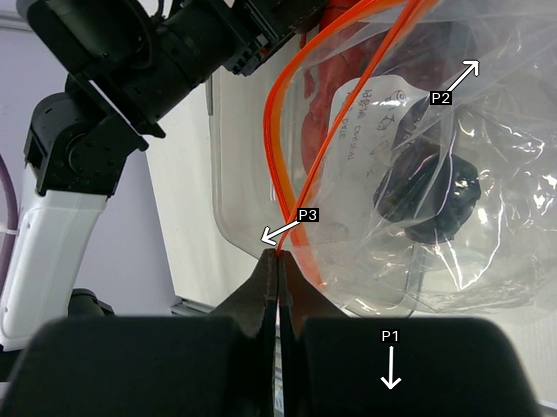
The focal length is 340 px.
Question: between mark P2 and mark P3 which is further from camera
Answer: mark P3

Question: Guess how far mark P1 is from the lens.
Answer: 3.0 cm

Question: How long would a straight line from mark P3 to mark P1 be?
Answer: 41.5 cm

